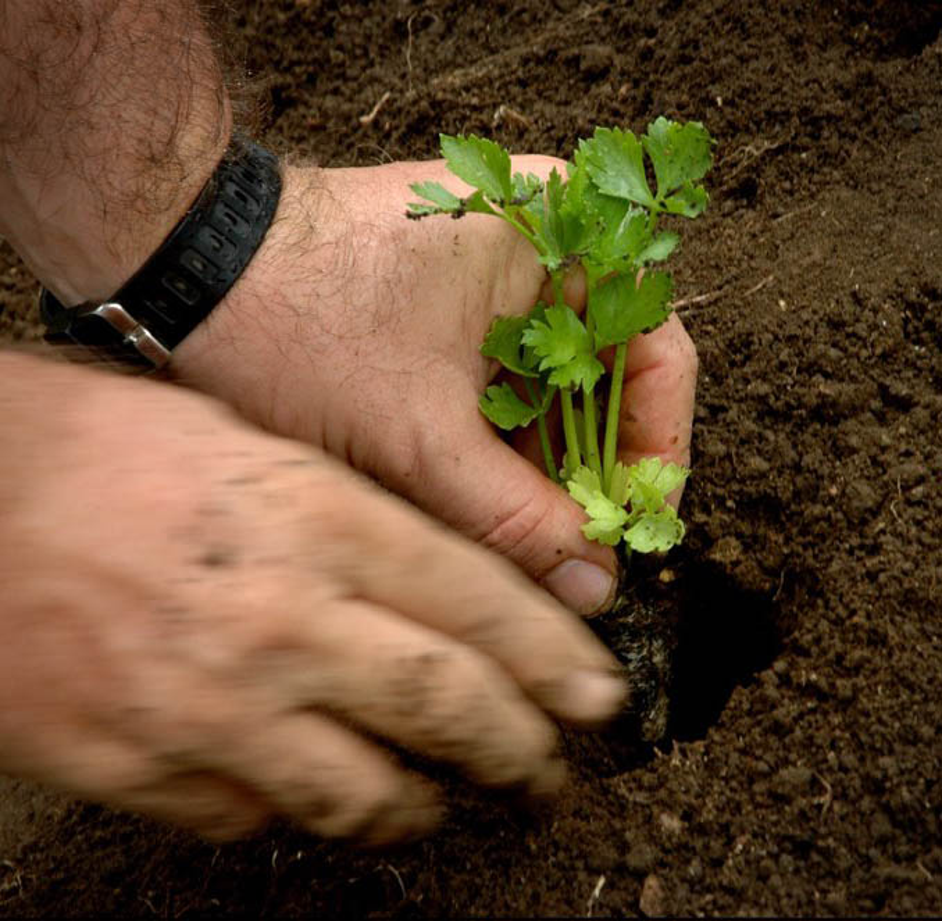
<question>Could you estimate how far the plant stem located at 567,393 is from the camera in cm? Tell me briefly.</question>
<answer>It's about 36.7 cm away.</answer>
<question>In this photo, does the metal buckle located at 129,331 lie less than 70 cm from the point the shot was taken from?</question>
<answer>Yes</answer>
<question>Depth to the black wristwatch located at 178,268, please. Report lengths in cm. Tell me briefly.</question>
<answer>Roughly 37.3 cm.</answer>
